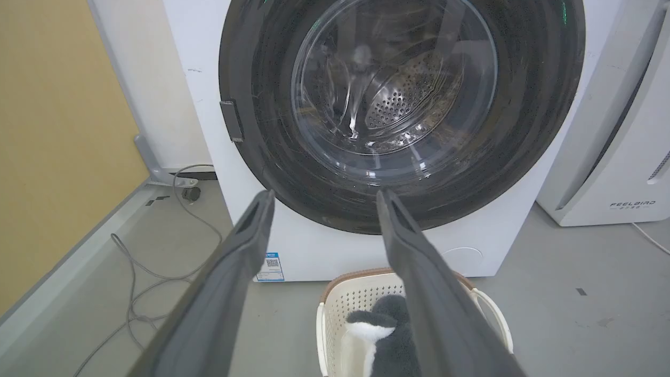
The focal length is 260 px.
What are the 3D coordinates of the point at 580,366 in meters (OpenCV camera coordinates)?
(0.491, 0.357, 0.499)

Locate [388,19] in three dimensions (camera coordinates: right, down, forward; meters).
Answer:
(0.074, -0.236, 0.354)

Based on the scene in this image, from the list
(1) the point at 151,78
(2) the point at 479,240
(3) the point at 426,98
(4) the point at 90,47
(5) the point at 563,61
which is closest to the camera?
(5) the point at 563,61

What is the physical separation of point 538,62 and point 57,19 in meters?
1.10

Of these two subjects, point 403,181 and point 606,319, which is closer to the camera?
point 403,181

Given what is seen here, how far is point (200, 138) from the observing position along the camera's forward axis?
1003 mm

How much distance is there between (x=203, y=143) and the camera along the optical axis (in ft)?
3.35

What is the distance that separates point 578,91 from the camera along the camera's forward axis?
38.2cm

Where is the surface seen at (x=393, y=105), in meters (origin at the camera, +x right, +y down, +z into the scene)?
(0.099, -0.142, 0.445)

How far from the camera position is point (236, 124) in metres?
0.36

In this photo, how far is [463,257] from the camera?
0.60 m

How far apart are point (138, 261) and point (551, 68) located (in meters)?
1.07

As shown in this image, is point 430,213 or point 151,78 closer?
point 430,213

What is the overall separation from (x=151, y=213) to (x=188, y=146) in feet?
0.96

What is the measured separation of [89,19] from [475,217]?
1.20 meters

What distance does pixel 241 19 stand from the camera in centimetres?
30.3

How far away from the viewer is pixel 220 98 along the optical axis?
0.36 metres

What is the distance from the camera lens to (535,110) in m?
0.36

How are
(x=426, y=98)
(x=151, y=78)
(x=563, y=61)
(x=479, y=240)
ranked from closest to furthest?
(x=563, y=61) < (x=426, y=98) < (x=479, y=240) < (x=151, y=78)

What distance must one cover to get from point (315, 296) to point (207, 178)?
29.23 inches

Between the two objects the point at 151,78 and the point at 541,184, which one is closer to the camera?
the point at 541,184

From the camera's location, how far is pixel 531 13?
295 mm

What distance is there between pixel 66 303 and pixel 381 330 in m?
0.85
